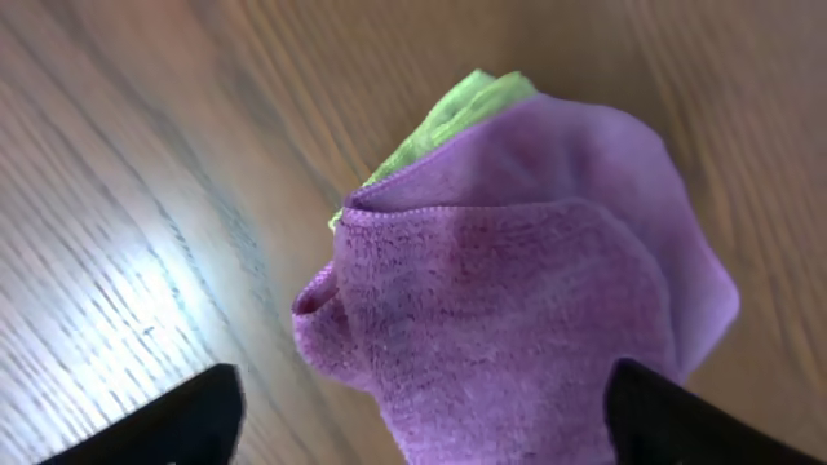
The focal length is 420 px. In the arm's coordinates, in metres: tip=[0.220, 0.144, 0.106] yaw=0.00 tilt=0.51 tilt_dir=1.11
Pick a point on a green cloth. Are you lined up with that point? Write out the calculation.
Green cloth: at (483, 94)
Going straight down, the gripper lands at: (375, 324)
Offset right in the image ≈ 0.050 m
Offset up in the image ≈ 0.094 m
Image right, in the arm's axes = (cos(yaw), sin(yaw)) = (cos(0.00), sin(0.00)) = (1.000, 0.000)
Image up, in the arm's axes = (-sin(yaw), cos(yaw)) = (0.000, 1.000)
Move = offset right × image right + offset up × image up = 0.050 × (1.000, 0.000) + 0.094 × (0.000, 1.000) = (0.050, 0.094) m
Target = tip + move = (0.220, 0.144) + (0.050, 0.094) = (0.270, 0.238) m
Distance to move = √(0.050² + 0.094²) = 0.106 m
Lined up (within 0.02 m)? 0.106 ≥ 0.02, so no
